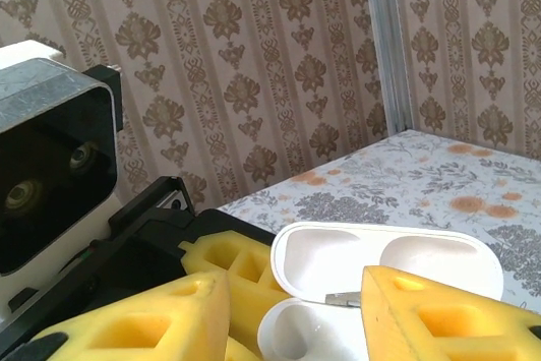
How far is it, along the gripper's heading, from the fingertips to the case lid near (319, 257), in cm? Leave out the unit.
1.6
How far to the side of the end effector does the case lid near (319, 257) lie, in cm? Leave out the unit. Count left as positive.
-0.7
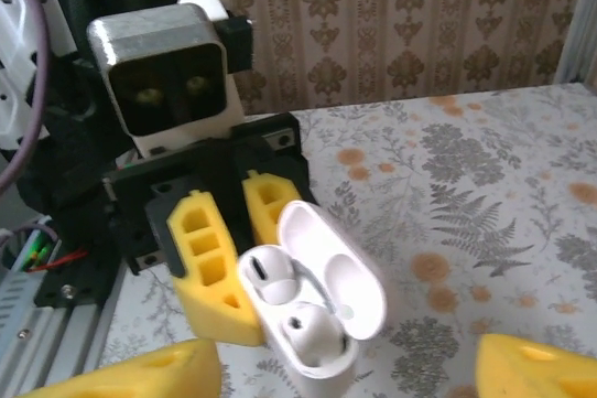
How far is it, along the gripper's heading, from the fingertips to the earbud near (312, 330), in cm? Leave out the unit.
2.8
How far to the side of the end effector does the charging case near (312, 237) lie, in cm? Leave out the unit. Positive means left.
1.2
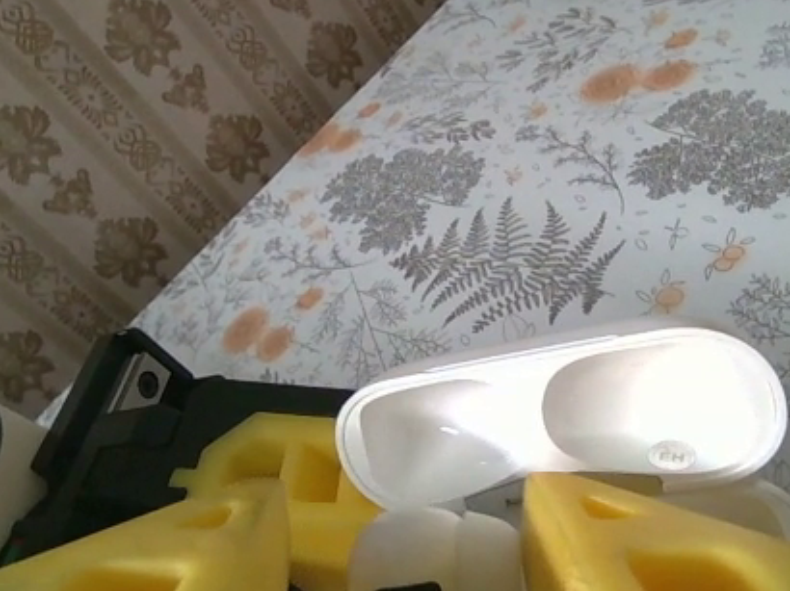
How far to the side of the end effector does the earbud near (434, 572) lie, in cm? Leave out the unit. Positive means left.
-0.3
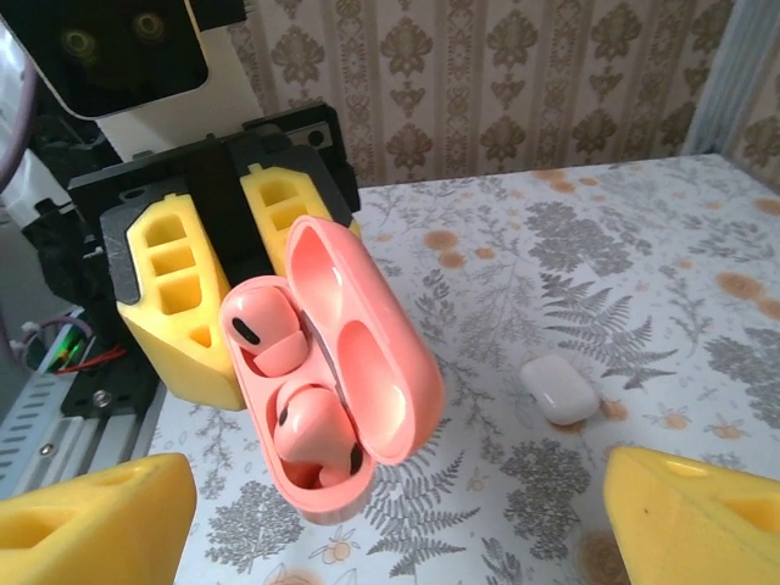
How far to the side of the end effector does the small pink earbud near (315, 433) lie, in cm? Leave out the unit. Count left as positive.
1.6
